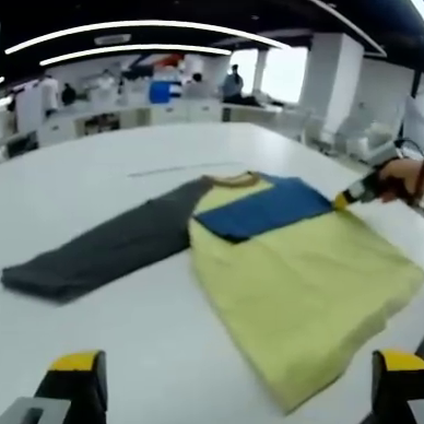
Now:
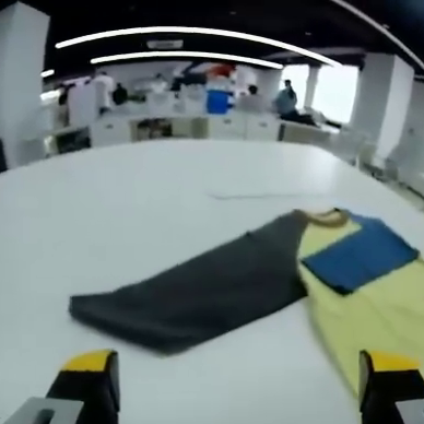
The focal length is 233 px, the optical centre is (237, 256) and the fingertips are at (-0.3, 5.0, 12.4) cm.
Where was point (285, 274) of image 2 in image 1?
[175, 229]
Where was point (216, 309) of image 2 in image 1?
[110, 262]
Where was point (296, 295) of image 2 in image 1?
[182, 246]
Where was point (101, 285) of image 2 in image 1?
[25, 257]
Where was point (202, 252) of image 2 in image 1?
[107, 220]
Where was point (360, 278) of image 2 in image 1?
[258, 227]
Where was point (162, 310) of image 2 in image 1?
[67, 268]
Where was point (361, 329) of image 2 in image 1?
[254, 275]
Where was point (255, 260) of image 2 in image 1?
[149, 220]
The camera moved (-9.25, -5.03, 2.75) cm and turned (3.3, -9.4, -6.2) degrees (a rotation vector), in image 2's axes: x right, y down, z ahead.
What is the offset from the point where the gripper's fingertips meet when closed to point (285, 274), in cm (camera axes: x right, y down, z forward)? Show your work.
Match in image 1: (175, 229)
Lens distortion: small
With the camera's turn undone = (175, 229) rotated by (-3.3, 9.4, 6.2) degrees = (217, 239)
Parallax in x = 217 - 285 = -68 px
Pixels from centre = 217 - 237 = -20 px
Depth = (focal length · move right - pixels from centre · move ahead) / parallax = (233 · (-9.25) - (-20) · 2.75) / (-68) = (-2155.25 - (-55)) / (-68) = -2100.25 / (-68) = 30.9 cm
Right of the camera ≈ 6.5 cm
Down from the camera ≈ 2.5 cm
Offset = (right, down, depth) - fingertips = (6.5, 2.5, 30.9) - (-0.3, 5.0, 12.4) = (6.8, -2.5, 18.5) cm
Would the fingertips close on that exact spot? no
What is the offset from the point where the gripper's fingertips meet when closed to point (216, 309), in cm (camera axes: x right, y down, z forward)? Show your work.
Match in image 1: (110, 262)
Lens distortion: too large to triangulate
Estimated depth ≈ 25.2 cm
Right of the camera ≈ -2.3 cm
Down from the camera ≈ 5.9 cm
Offset = (right, down, depth) - fingertips = (-2.3, 5.9, 25.2) - (-0.3, 5.0, 12.4) = (-2.0, 0.9, 12.8) cm
Would the fingertips close on that exact spot? no
